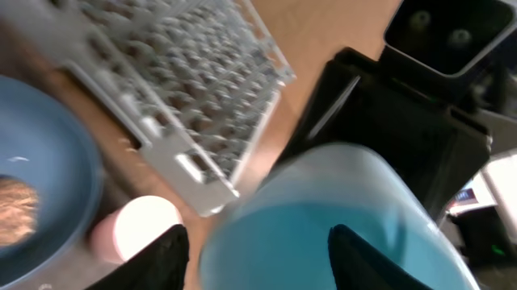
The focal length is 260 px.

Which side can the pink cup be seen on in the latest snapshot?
left
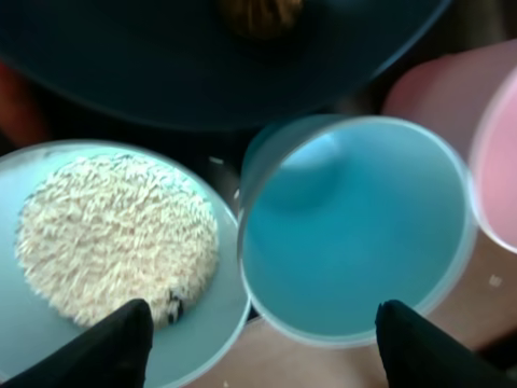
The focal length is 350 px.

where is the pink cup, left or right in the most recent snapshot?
right
